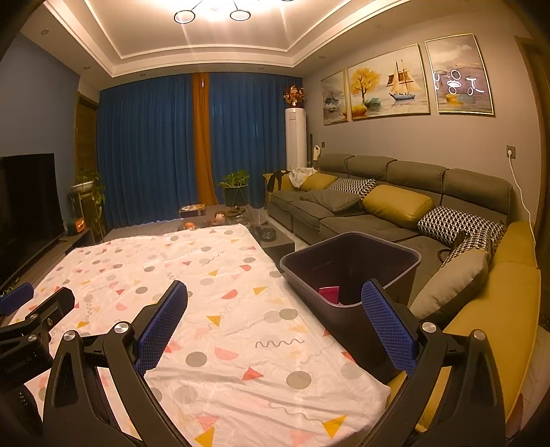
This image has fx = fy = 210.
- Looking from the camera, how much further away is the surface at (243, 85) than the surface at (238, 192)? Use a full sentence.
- From the viewpoint, the surface at (243, 85) is farther than the surface at (238, 192) by approximately 4.9 ft.
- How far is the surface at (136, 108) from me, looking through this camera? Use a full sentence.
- The distance between the lens and the surface at (136, 108) is 8.2 ft.
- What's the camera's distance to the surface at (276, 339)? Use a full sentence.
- The scene depth at the surface at (276, 339) is 1.0 ft.
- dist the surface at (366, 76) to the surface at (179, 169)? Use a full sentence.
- The actual distance between the surface at (366, 76) and the surface at (179, 169) is close to 9.8 ft.
